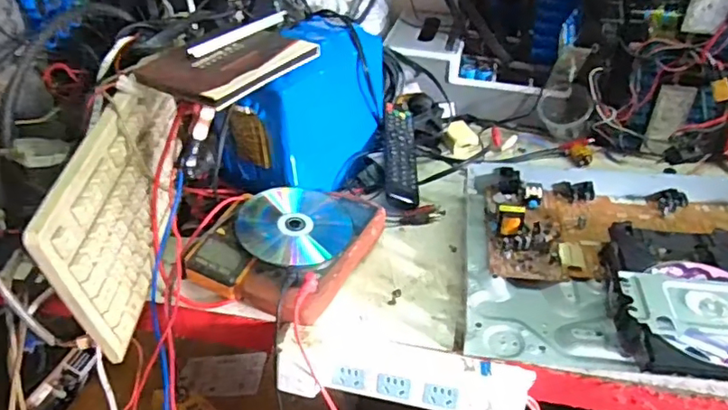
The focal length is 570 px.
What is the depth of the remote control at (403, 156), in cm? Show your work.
Edge pixels: (394, 104), (402, 209)
Real size parallel to the image plane ≈ 13.0 cm
Size in the image = sqrt((402 - 394)^2 + (209 - 104)^2) = 105 px
Distance from the camera = focal length * real size / size in the image = 570 * 13.0 / 105 = 70.6 cm
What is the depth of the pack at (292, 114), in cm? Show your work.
Edge pixels: (318, 15), (318, 190)
Real size parallel to the image plane ≈ 20.5 cm
Size in the image = 190 - 15 = 175 px
Distance from the camera = focal length * real size / size in the image = 570 * 20.5 / 175 = 66.8 cm
